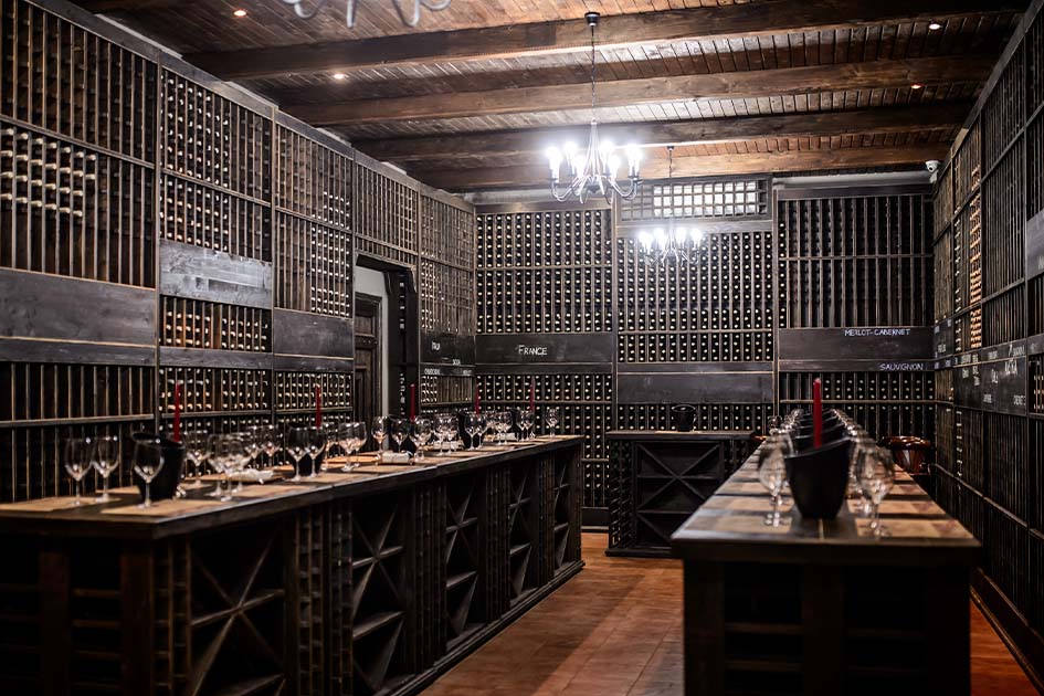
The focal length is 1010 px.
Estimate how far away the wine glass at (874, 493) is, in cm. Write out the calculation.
Edge pixels: (876, 444), (876, 535)
Physical span ≈ 27.9 cm
Apparent span = 535 − 444 = 91 px
Depth = focal length × physical span ÷ apparent span = 1010 × 27.9 ÷ 91 = 309.7 cm
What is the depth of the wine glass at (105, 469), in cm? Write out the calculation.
Edge pixels: (110, 435), (102, 502)
Physical span ≈ 23.7 cm
Apparent span = √((110 − 102)² + (502 − 435)²) = 67 px
Depth = focal length × physical span ÷ apparent span = 1010 × 23.7 ÷ 67 = 357.3 cm
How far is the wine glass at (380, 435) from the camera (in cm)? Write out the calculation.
Edge pixels: (379, 415), (380, 460)
Physical span ≈ 23.8 cm
Apparent span = √((380 − 379)² + (460 − 415)²) = 45 px
Depth = focal length × physical span ÷ apparent span = 1010 × 23.8 ÷ 45 = 534.2 cm
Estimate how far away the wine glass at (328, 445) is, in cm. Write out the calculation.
Edge pixels: (329, 423), (324, 471)
Physical span ≈ 22.1 cm
Apparent span = √((329 − 324)² + (471 − 423)²) = 48 px
Depth = focal length × physical span ÷ apparent span = 1010 × 22.1 ÷ 48 = 465.0 cm
